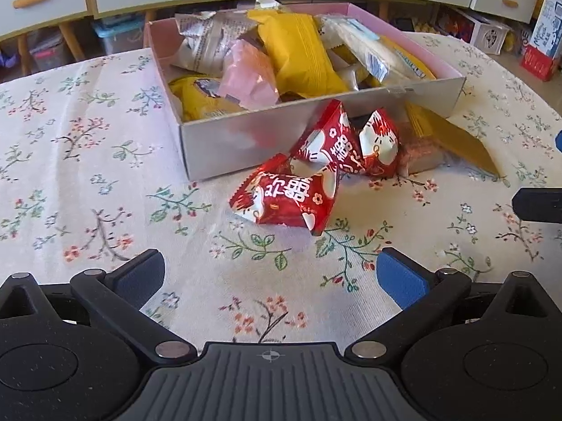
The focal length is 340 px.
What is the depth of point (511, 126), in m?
0.291
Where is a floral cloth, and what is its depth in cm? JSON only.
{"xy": [55, 174], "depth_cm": 21.4}
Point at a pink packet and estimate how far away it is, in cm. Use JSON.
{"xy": [249, 81], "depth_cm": 21.6}
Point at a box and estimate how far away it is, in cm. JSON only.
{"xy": [476, 30], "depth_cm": 117.7}
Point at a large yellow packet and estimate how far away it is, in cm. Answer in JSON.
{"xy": [292, 40], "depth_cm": 25.2}
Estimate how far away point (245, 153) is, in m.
0.212
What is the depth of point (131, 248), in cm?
17.8
